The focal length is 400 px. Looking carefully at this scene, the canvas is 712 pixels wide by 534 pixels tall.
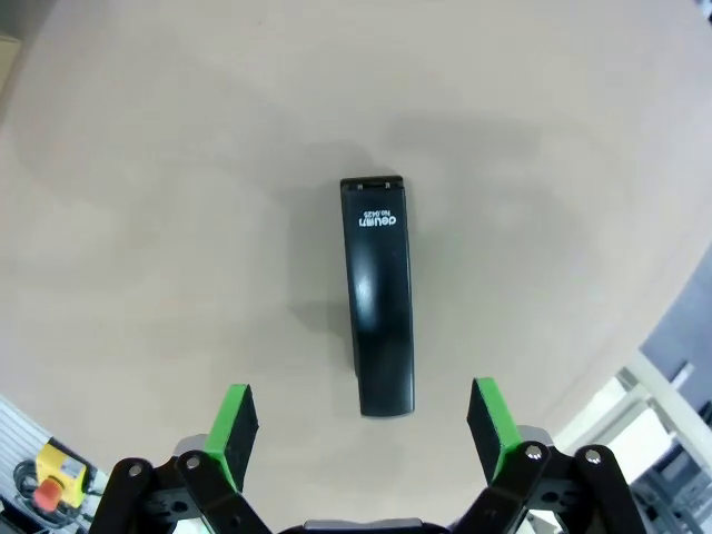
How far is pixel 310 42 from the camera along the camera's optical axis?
0.584ft

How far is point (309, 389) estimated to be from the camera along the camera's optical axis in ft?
0.818

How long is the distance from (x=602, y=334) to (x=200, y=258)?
265 millimetres

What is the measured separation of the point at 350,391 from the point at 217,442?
0.501 feet

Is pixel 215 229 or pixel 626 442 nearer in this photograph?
pixel 215 229

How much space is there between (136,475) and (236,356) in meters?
0.155

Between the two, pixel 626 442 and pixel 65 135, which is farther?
pixel 626 442

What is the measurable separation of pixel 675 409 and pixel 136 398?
79.3 cm

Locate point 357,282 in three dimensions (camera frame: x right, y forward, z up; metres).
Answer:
(0.001, 0.183, -0.003)

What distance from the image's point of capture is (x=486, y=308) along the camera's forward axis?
0.231m

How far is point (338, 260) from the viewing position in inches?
8.63

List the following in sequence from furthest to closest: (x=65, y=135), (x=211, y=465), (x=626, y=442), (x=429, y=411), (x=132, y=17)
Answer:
(x=626, y=442) > (x=429, y=411) > (x=65, y=135) > (x=132, y=17) > (x=211, y=465)

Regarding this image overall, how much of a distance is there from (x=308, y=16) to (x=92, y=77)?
12.9 cm

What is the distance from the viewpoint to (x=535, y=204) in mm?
209

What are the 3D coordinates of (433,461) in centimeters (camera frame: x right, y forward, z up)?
(5.8, 27.6, -13.8)

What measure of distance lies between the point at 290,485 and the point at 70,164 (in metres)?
0.276

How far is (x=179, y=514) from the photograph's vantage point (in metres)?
0.090

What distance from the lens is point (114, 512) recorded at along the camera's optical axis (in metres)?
0.077

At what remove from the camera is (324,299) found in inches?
8.94

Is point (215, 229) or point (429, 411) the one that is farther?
point (429, 411)

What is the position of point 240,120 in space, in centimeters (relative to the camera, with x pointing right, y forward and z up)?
(-5.9, 19.1, 8.0)

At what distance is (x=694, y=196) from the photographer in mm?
206

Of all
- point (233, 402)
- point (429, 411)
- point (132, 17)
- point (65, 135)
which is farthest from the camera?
point (429, 411)
